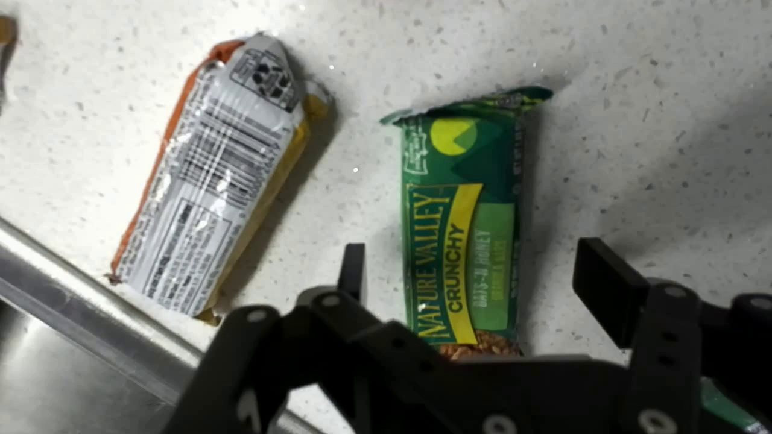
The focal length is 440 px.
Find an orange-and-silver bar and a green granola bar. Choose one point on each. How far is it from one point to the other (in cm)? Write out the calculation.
Orange-and-silver bar: pixel (210, 174), depth ≈ 14.7 cm
Green granola bar: pixel (465, 181), depth ≈ 14.5 cm
Difference in the image plane ≈ 8.4 cm
Depth difference = 14.7 − 14.5 = 0.2 cm
Distance = √(difference in the image plane² + depth difference²) = √(8.4² + 0.2²) = 8.4 cm
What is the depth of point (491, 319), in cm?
16.2
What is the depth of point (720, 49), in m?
0.14
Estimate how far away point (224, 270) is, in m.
0.17
